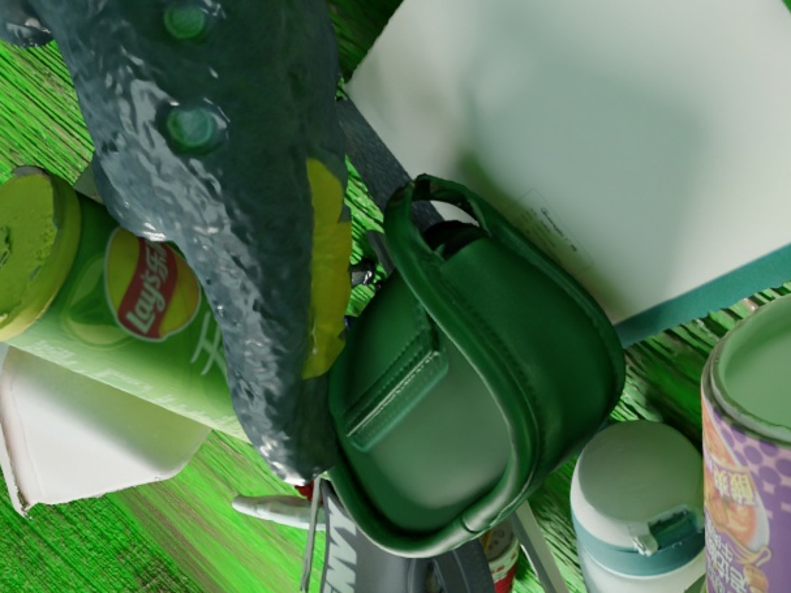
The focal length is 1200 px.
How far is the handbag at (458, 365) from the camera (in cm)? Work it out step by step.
Edge pixels: (562, 267), (344, 507)
Physical size ~ 12.7 cm
Size in the image = sqrt((562 - 344)**2 + (507 - 267)**2) = 324 px
Distance from the camera = focal length * physical size / size in the image = 1200 * 12.7 / 324 = 47.0 cm
